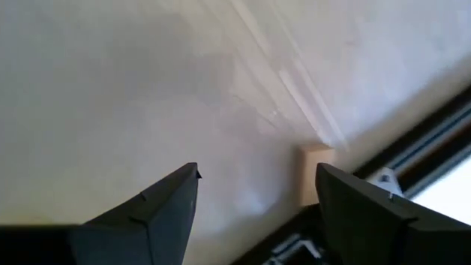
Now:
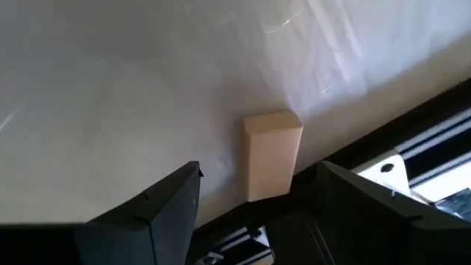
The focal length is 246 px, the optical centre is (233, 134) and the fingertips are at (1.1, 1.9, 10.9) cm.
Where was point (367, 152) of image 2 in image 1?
[371, 168]
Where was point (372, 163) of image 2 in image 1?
[375, 174]
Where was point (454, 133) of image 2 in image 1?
[421, 153]
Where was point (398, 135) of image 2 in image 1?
[389, 155]
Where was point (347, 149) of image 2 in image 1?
[362, 166]
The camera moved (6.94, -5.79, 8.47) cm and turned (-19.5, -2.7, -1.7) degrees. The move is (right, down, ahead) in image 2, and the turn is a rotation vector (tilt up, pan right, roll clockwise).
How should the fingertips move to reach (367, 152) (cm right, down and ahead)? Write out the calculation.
Same point in image 1: (371, 168)
Lens distortion: small
Corrected for the turn = (371, 168) rotated by (19.5, 2.7, 1.7) degrees = (388, 88)
Parallax in y = 88 - 152 = -64 px
Pixels from centre = 88 - 134 = -46 px
Depth = (focal length · move down - pixels from centre · move ahead) / parallax = (246 · (-5.79) - (-46) · 8.47) / (-64) = (-1424.34 - (-389.62)) / (-64) = -1034.72 / (-64) = 16.2 cm
Right of the camera ≈ 9.0 cm
Down from the camera ≈ 1.1 cm
From the fingertips = (right, down, depth) - fingertips = (9.0, 1.1, 16.2) - (1.1, 1.9, 10.9) = (7.9, -0.8, 5.3) cm
Would closing now pinch that exact spot? no
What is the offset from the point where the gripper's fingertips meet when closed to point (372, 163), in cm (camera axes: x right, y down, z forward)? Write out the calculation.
Same point in image 1: (375, 174)
Lens distortion: small
Corrected for the turn = (375, 174) rotated by (19.5, 2.7, 1.7) degrees = (391, 94)
Parallax in y = 94 - 163 = -69 px
Pixels from centre = 94 - 134 = -40 px
Depth = (focal length · move down - pixels from centre · move ahead) / parallax = (246 · (-5.79) - (-40) · 8.47) / (-69) = (-1424.34 - (-338.8)) / (-69) = -1085.54 / (-69) = 15.7 cm
Right of the camera = (x - centre x) · depth / focal length = (372 - 233) · 15.7 / 246 = 8.9 cm
Down from the camera = (y - centre y) · depth / focal length = (163 - 134) · 15.7 / 246 = 1.9 cm
From the fingertips = (right, down, depth) - fingertips = (8.9, 1.9, 15.7) - (1.1, 1.9, 10.9) = (7.8, 0.0, 4.8) cm
Would closing now pinch that exact spot? no
